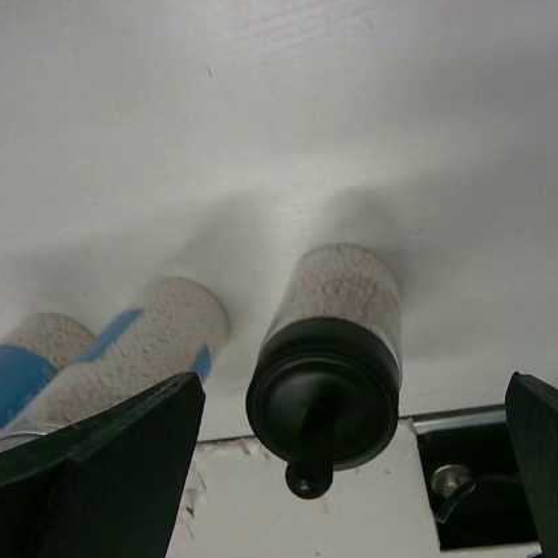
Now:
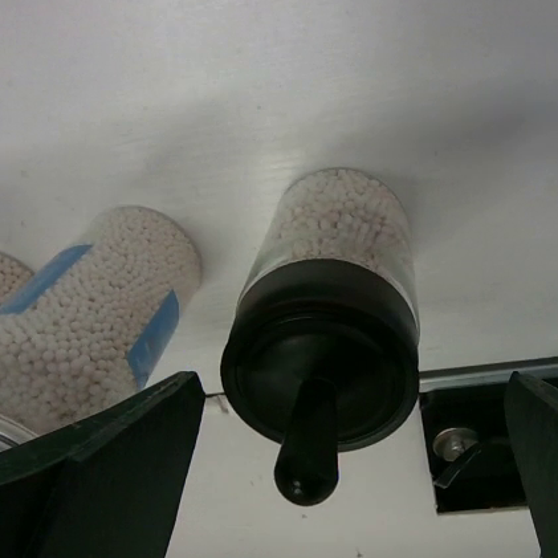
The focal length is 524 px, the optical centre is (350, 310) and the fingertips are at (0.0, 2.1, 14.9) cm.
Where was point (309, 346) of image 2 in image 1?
[312, 383]
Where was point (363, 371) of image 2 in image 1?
[355, 402]
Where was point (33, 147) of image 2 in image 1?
[98, 233]
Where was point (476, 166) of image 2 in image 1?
[452, 240]
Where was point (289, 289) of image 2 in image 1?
[297, 339]
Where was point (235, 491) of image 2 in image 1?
[255, 528]
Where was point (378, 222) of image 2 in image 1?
[371, 287]
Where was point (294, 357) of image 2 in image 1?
[301, 391]
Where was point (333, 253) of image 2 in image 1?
[335, 313]
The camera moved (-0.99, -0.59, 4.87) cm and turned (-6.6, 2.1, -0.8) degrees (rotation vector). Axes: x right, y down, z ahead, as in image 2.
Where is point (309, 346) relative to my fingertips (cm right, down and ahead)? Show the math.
In image 1: (312, 383)
Lens distortion: small
With the camera's turn undone = (312, 383) rotated by (6.6, -2.1, 0.8) degrees = (292, 322)
Disparity in y = 322 - 346 = -24 px
Pixels from centre = 322 - 310 = 12 px
Depth = (focal length · move down - pixels from centre · move ahead) / disparity = (524 · (-0.59) - 12 · 4.87) / (-24) = (-309.16 - 58.44) / (-24) = -367.6 / (-24) = 15.3 cm
Right of the camera = (x - centre x) · depth / focal length = (309 - 350) · 15.3 / 524 = -1.2 cm
Down from the camera = (y - centre y) · depth / focal length = (346 - 310) · 15.3 / 524 = 1.1 cm
From the fingertips = (right, down, depth) - fingertips = (-1.2, 1.1, 15.3) - (0.0, 2.1, 14.9) = (-1.2, -1.0, 0.4) cm
Would closing now pinch that exact spot? maybe
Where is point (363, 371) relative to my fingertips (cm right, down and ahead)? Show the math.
In image 1: (355, 402)
Lens distortion: small
With the camera's turn undone = (355, 402) rotated by (6.6, -2.1, 0.8) degrees = (335, 341)
Disparity in y = 341 - 371 = -30 px
Pixels from centre = 341 - 310 = 31 px
Depth = (focal length · move down - pixels from centre · move ahead) / disparity = (524 · (-0.59) - 31 · 4.87) / (-30) = (-309.16 - 150.97) / (-30) = -460.13 / (-30) = 15.3 cm
Right of the camera = (x - centre x) · depth / focal length = (363 - 350) · 15.3 / 524 = 0.4 cm
Down from the camera = (y - centre y) · depth / focal length = (371 - 310) · 15.3 / 524 = 1.8 cm
From the fingertips = (right, down, depth) - fingertips = (0.4, 1.8, 15.3) - (0.0, 2.1, 14.9) = (0.4, -0.3, 0.4) cm
Would closing now pinch that exact spot? yes
